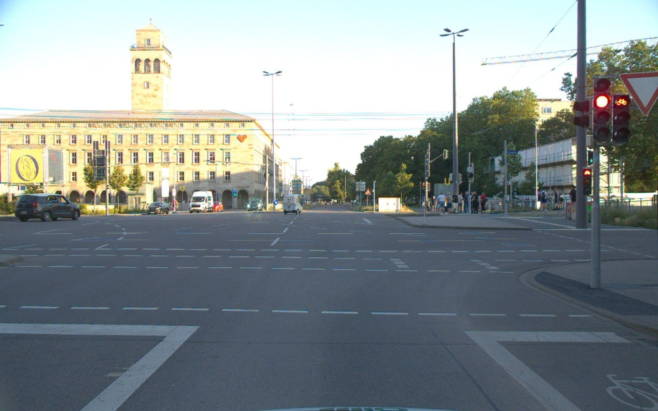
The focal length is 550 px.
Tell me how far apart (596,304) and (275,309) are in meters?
4.88

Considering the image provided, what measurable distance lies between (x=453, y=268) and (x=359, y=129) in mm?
24456

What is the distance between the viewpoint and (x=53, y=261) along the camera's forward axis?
13187 millimetres

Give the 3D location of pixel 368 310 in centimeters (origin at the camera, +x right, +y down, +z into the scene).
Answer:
(49, 147, 789)

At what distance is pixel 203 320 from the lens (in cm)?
707

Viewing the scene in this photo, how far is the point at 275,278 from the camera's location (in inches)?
421

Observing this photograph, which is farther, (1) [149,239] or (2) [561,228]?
(2) [561,228]

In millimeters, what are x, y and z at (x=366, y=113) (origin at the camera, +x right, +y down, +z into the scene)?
(2094, -5503, 36068)

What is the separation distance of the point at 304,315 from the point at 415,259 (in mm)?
7325

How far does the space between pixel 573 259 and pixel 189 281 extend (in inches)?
389

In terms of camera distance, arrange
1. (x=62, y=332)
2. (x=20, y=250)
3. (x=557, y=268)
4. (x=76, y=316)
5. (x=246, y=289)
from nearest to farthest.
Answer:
(x=62, y=332) → (x=76, y=316) → (x=246, y=289) → (x=557, y=268) → (x=20, y=250)

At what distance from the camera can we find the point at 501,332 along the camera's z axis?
6684mm

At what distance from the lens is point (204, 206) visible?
69883 mm

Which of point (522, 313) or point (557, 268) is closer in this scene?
point (522, 313)

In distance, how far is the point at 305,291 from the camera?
9.36m

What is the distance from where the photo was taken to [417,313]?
25.3 feet

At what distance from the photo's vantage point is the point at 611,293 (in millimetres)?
9289

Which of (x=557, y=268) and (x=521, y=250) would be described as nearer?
(x=557, y=268)

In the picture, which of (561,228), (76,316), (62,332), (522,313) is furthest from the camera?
(561,228)

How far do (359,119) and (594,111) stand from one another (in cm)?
2985

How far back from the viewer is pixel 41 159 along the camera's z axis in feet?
243

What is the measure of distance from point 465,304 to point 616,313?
2.07 m

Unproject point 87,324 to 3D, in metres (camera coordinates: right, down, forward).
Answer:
(-3.01, 1.43, 6.76)
